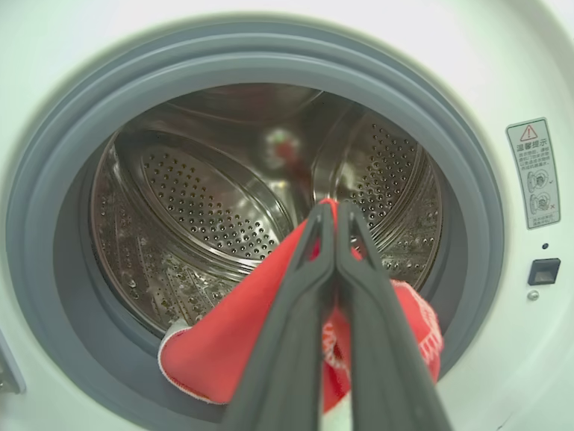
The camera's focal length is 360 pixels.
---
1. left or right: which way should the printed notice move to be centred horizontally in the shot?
left
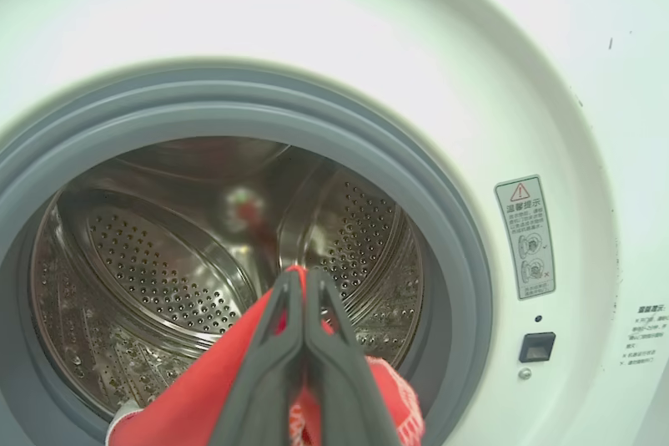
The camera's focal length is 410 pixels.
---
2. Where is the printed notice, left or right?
right
